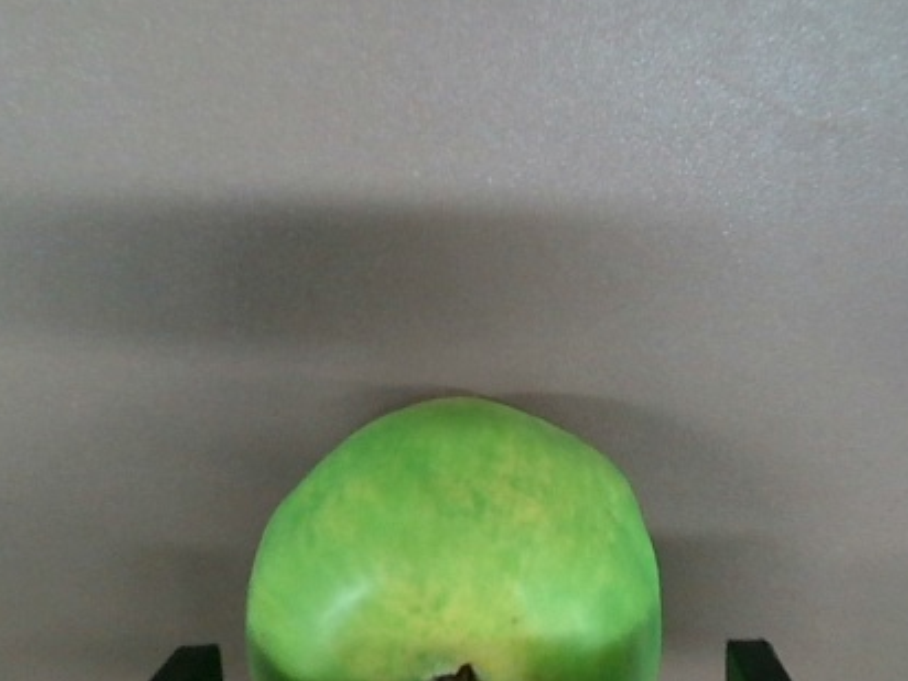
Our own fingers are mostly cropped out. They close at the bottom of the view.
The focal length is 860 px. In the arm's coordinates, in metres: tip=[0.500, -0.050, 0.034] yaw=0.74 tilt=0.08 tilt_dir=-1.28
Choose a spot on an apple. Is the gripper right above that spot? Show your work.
Apple: at (455, 582)
Going straight down, the gripper lands at: (476, 659)
Gap right in the picture ≈ -0.001 m
Gap up in the picture ≈ 0.029 m
Picture right, in the arm's axes = (cos(yaw), sin(yaw)) = (cos(0.74), sin(0.74)) = (0.738, 0.674)
Picture up, in the arm's axes = (-sin(yaw), cos(yaw)) = (-0.674, 0.738)
Move = gap right × picture right + gap up × picture up = -0.001 × (0.738, 0.674) + 0.029 × (-0.674, 0.738) = (-0.020, 0.021) m
New position = tip + move = (0.500, -0.050) + (-0.020, 0.021) = (0.480, -0.029) m
Length of the move = √((-0.020)² + 0.021²) = 0.029 m
Lined up (within 0.02 m)? 0.029 ≥ 0.02, so no
